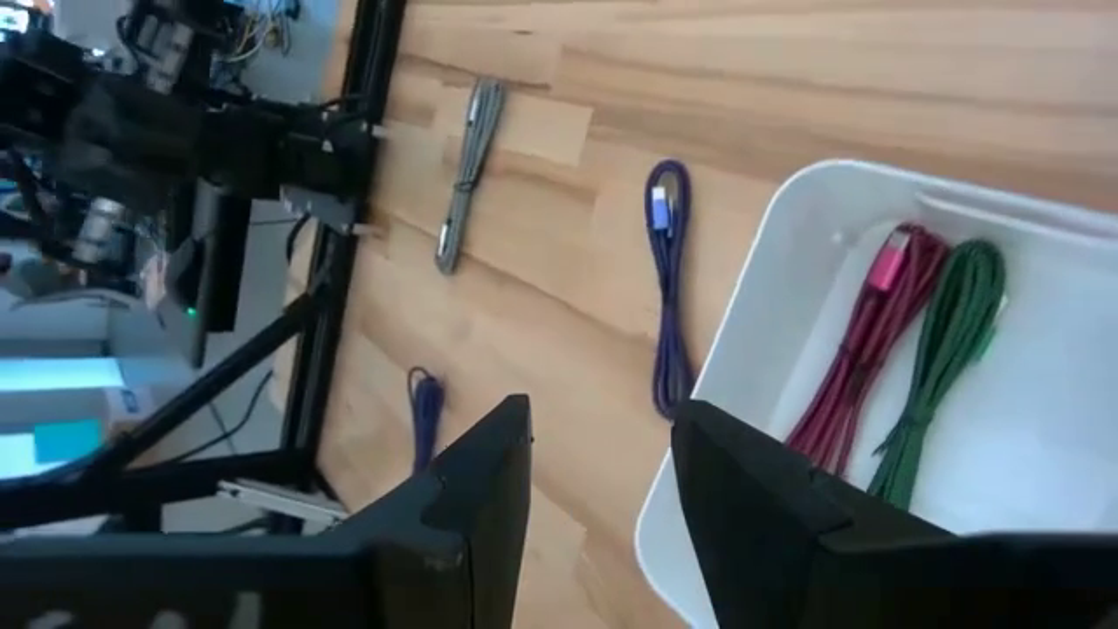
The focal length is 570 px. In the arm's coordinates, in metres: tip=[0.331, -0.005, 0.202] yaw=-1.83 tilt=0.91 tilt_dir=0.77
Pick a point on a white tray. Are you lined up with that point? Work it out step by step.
White tray: pixel (1019, 463)
Spot straight below the gripper: (925, 382)
Gap right in the image ≈ 0.029 m
Gap up in the image ≈ -0.033 m
Image right, in the arm's axes = (cos(yaw), sin(yaw)) = (cos(-1.83), sin(-1.83)) = (-0.256, -0.967)
Image up, in the arm's axes = (-sin(yaw), cos(yaw)) = (0.967, -0.256)
Move = gap right · image right + gap up · image up = 0.029 · (-0.256, -0.967) + (-0.033) · (0.967, -0.256) = (-0.039, -0.020) m
Target = tip + move = (0.331, -0.005) + (-0.039, -0.020) = (0.292, -0.025) m
Distance to move = √((-0.039)² + (-0.020)²) = 0.044 m
Lined up (within 0.02 m)? 0.044 ≥ 0.02, so no
